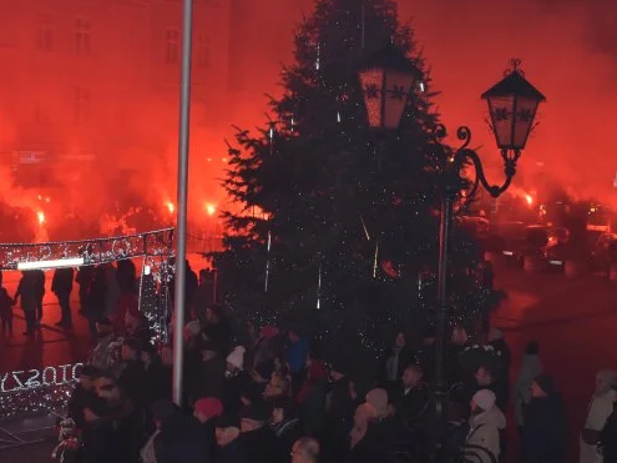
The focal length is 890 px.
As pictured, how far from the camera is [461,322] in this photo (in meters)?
11.9

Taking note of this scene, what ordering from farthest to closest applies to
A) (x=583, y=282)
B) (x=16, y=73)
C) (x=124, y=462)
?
(x=16, y=73) > (x=583, y=282) > (x=124, y=462)

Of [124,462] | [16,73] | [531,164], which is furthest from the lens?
[531,164]

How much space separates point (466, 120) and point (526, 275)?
15957 millimetres

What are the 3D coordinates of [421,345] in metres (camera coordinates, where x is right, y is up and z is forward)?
(1.41, -1.40, 11.09)

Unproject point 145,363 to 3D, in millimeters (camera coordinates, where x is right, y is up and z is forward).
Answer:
(-1601, -1290, 8768)

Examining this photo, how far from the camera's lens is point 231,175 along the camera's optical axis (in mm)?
12888

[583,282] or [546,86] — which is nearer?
[583,282]

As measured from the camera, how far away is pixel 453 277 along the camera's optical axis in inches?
469

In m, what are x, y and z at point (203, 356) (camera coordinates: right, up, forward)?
(-1.07, -1.27, 9.12)

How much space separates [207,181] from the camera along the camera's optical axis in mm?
37246

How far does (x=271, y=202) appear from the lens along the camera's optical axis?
40.0ft

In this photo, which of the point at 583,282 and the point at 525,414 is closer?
the point at 525,414

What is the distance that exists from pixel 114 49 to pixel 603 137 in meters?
23.1

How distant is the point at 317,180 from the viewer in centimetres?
1183

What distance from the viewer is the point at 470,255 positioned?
12.1 metres

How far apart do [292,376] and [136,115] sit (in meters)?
33.3

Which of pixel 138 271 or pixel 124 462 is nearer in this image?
pixel 124 462

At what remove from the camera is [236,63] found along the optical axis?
45.9 metres

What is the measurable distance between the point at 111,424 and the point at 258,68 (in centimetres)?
3828

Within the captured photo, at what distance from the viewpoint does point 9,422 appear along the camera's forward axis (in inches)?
407

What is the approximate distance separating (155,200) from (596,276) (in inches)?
747

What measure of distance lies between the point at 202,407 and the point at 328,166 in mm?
5239
